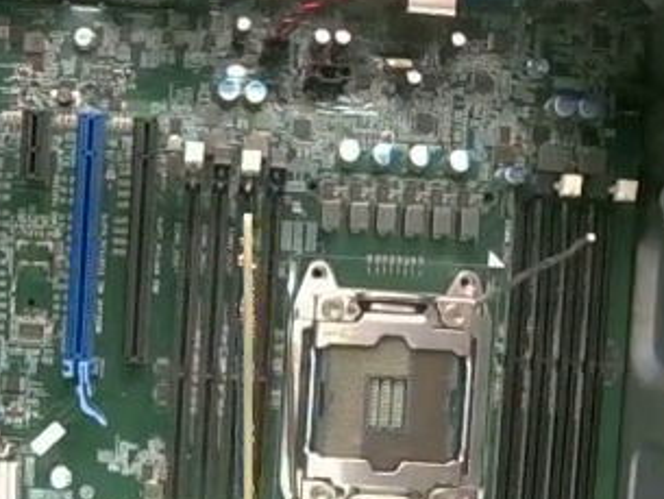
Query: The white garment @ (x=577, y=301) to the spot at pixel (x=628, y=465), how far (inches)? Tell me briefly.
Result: There isn't a white garment in this view.
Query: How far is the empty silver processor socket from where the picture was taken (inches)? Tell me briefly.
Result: It's 13.0 inches away.
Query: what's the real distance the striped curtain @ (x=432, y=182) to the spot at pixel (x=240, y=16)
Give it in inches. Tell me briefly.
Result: I can't answer that: there isn't a striped curtain in the photo.
